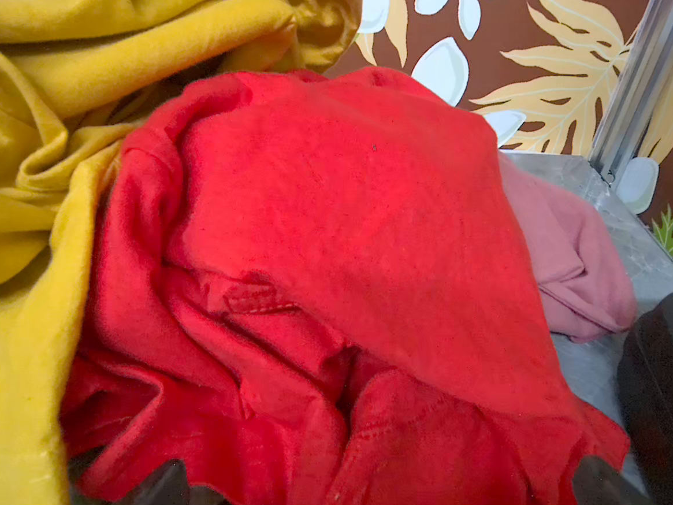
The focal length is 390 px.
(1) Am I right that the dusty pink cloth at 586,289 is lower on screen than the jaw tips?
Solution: No.
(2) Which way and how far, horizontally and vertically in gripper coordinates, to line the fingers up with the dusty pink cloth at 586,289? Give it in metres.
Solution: To center the dusty pink cloth at 586,289 on the tool axis, the gripper moves 0.128 metres right and 0.034 metres down.
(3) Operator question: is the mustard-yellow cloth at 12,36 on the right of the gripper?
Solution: no
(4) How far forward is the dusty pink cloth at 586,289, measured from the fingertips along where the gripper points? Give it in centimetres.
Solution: The dusty pink cloth at 586,289 is 14.0 centimetres ahead.
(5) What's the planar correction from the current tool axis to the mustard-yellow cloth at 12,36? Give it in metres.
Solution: The alignment correction needed for the mustard-yellow cloth at 12,36 in the tool frame is 0.118 metres left and 0.091 metres up.
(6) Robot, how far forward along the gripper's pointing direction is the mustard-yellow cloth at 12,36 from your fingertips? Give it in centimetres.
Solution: 8.3 centimetres more.
